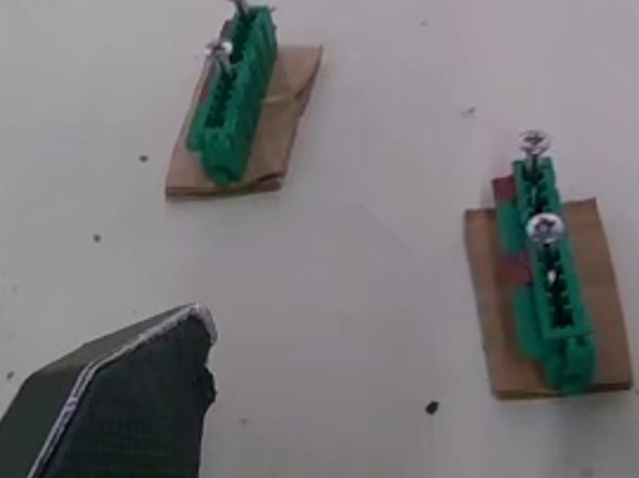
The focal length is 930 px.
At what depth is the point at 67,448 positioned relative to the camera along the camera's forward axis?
0.074 meters

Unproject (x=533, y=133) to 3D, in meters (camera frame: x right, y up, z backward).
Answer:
(0.045, 0.022, -0.190)

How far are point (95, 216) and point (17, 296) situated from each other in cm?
2.2

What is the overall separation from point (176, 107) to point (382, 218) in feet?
0.183

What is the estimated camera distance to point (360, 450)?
15.6 cm

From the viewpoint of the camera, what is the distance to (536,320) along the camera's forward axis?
0.161 metres

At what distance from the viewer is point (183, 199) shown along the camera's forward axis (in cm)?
19.4

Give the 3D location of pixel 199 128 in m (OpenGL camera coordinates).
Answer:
(-0.024, 0.023, -0.196)

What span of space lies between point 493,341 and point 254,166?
6.5 centimetres

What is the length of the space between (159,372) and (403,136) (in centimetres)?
11.5

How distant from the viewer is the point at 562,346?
6.13 inches

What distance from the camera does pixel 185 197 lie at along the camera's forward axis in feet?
0.637

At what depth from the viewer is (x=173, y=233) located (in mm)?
189

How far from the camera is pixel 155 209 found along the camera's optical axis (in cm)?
19.3

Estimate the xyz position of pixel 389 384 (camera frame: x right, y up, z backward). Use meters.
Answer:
(0.013, -0.026, -0.163)

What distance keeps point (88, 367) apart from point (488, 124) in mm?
135

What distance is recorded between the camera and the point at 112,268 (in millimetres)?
186
